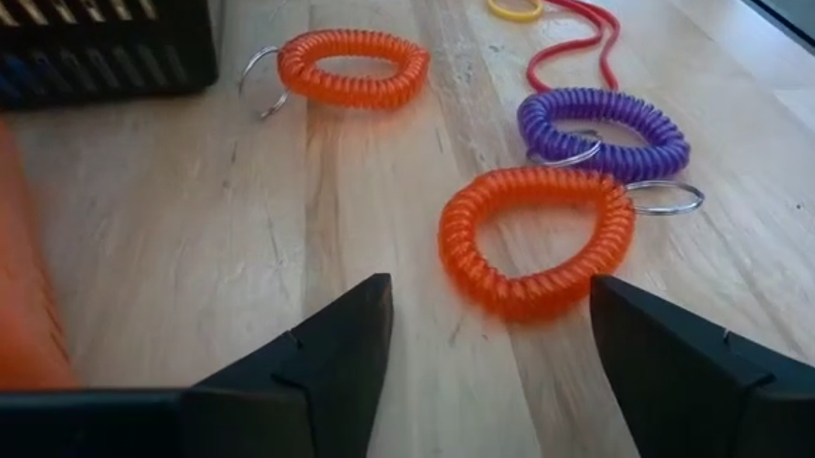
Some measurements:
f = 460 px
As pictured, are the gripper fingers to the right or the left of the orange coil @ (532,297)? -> left
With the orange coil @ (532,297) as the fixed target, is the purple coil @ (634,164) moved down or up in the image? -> down
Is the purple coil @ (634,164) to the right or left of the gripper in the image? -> right
